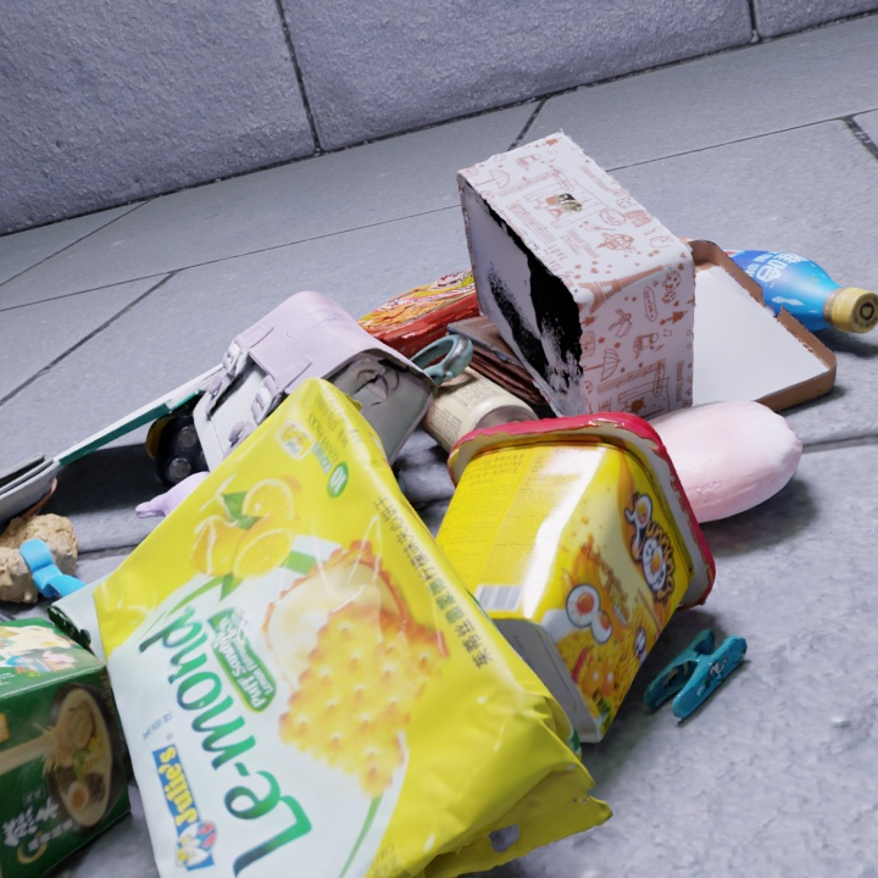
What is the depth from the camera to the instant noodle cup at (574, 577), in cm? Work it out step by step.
Edges: (456, 443), (633, 681)
Real size across the view ≈ 13.6 cm
Apparent size = √((633 − 456)² + (681 − 443)²) = 297 px
Focal length ≈ 1120 px
Depth = focal length × real size / apparent size = 1120 × 13.6 / 297 = 51.3 cm
